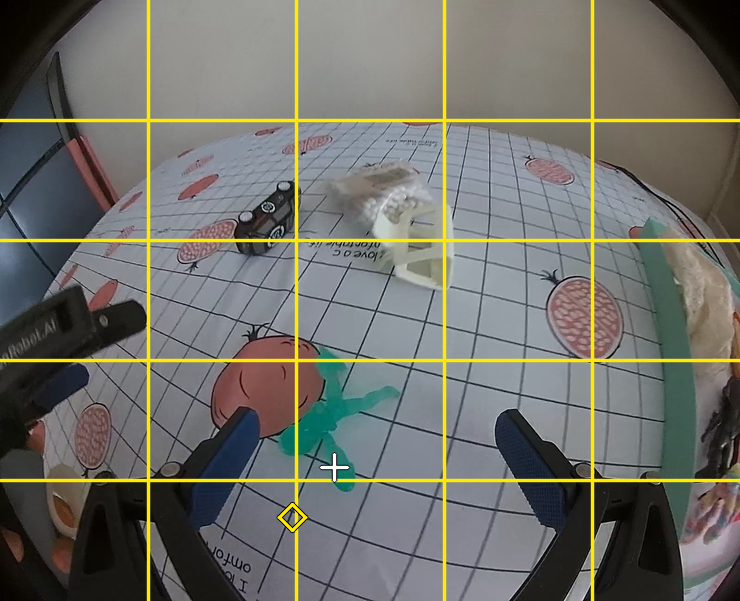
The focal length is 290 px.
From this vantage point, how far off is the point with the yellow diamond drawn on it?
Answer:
~10.7 centimetres.
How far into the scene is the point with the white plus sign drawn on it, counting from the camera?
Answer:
~11.4 centimetres.
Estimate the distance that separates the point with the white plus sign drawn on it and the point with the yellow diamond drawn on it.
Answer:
~3.4 centimetres.
